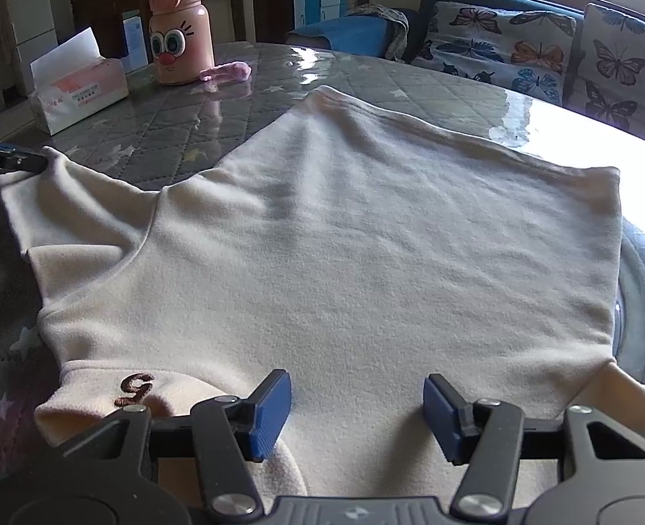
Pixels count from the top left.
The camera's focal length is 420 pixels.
What distance is the spot at pixel column 263, row 97 from the camera at?
1: 28.0 centimeters
2: 43.5 centimeters
-> 2
Depth reading at the spot at pixel column 354, row 413?
1: 10.5 centimeters
2: 15.9 centimeters
-> 2
From the camera, how far is the spot at pixel column 325, row 346?
1: 9.5 centimeters
2: 18.6 centimeters
-> 2
Give me the depth of the spot at pixel column 74, row 258.
1: 35.1 centimeters
2: 22.2 centimeters
-> 2
Compared with the spot at pixel column 643, row 346, is the spot at pixel column 122, row 36 closer to the camera?
1: Yes
2: No
-> 2
What distance is the spot at pixel column 575, row 73 from the camera at?
1: 66.7 centimeters
2: 128.2 centimeters
3: 34.7 centimeters
4: 18.1 centimeters
-> 2
